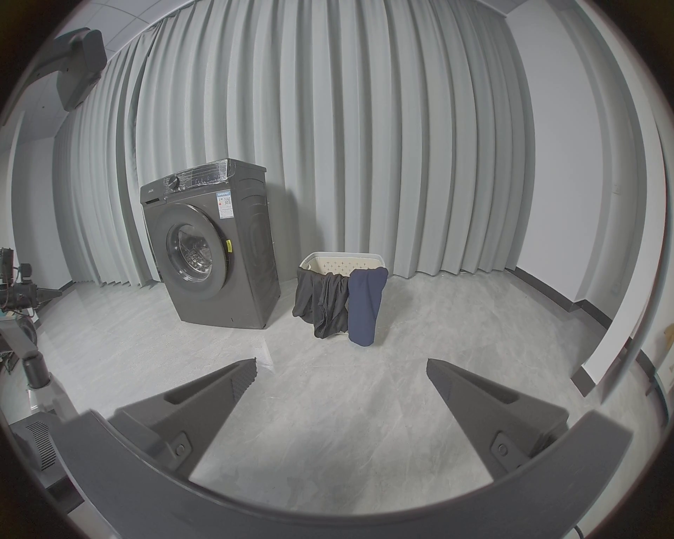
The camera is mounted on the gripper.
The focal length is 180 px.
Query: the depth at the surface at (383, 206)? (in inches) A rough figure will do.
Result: 47 inches.
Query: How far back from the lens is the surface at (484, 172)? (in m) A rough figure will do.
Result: 1.08 metres.
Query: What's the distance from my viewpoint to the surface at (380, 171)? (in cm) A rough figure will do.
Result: 112 centimetres.
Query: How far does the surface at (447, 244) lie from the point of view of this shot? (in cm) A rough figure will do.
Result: 137 centimetres.
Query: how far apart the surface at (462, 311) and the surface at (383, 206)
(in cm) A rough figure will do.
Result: 85 centimetres.
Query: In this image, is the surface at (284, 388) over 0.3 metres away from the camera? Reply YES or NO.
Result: YES.
